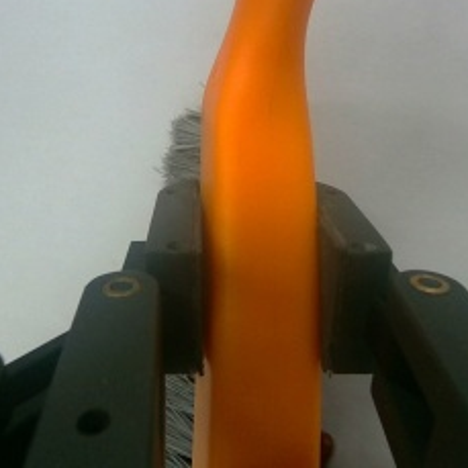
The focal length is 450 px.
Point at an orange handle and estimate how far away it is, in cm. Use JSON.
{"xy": [256, 387], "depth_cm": 8.1}
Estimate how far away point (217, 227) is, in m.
0.084
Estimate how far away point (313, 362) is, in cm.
8.3
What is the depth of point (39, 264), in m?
0.170
